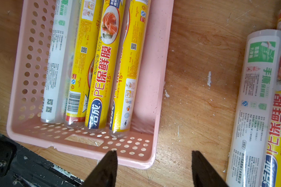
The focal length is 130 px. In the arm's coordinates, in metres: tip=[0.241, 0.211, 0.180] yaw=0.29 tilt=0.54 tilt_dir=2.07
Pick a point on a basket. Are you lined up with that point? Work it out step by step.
Basket: pixel (163, 75)
Going straight down, the gripper lands at: (167, 119)
Gap right in the picture ≈ -0.003 m
Gap up in the picture ≈ 0.073 m
Picture right, in the arm's axes = (cos(yaw), sin(yaw)) = (cos(0.29), sin(0.29)) = (0.958, 0.286)
Picture up, in the arm's axes = (-sin(yaw), cos(yaw)) = (-0.286, 0.958)
Move = gap right × picture right + gap up × picture up = -0.003 × (0.958, 0.286) + 0.073 × (-0.286, 0.958) = (-0.024, 0.069) m
Target = tip + move = (0.241, 0.211) + (-0.024, 0.069) = (0.217, 0.280) m
Distance to move = √((-0.024)² + 0.069²) = 0.073 m
Lined up (within 0.02 m)? 0.073 ≥ 0.02, so no
